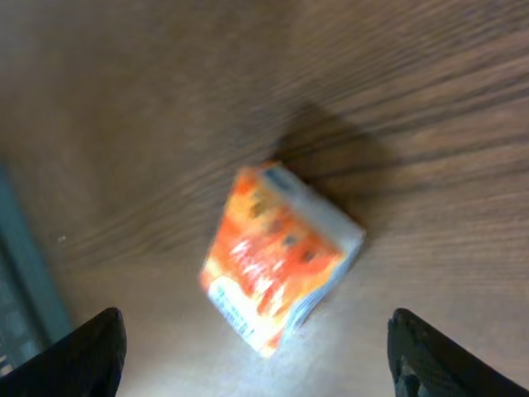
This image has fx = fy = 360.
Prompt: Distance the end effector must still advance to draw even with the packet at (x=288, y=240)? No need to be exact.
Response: 0.04 meters

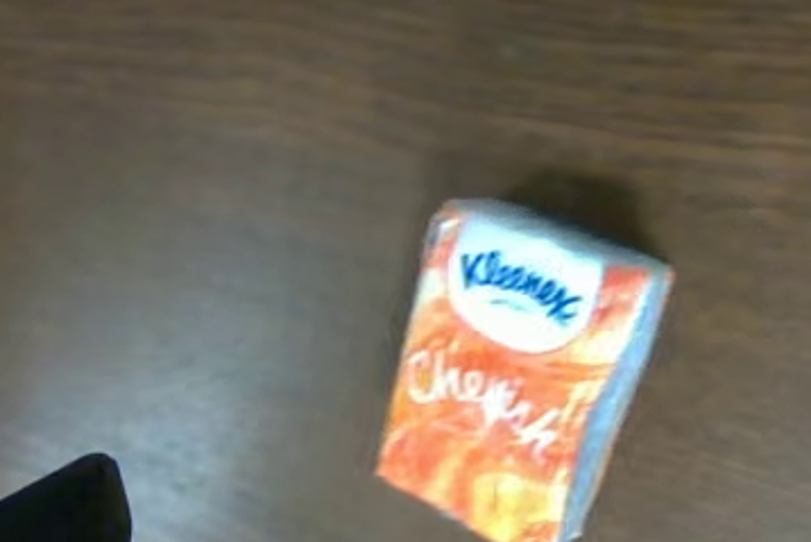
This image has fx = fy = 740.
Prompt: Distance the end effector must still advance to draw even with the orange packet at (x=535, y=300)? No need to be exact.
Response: 0.07 meters

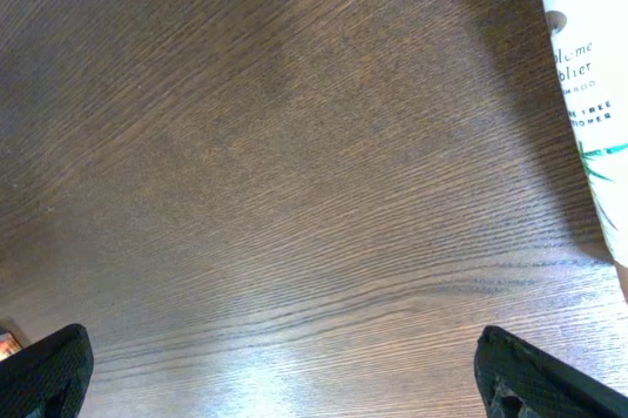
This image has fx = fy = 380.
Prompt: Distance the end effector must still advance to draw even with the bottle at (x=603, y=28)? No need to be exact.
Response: 0.06 meters

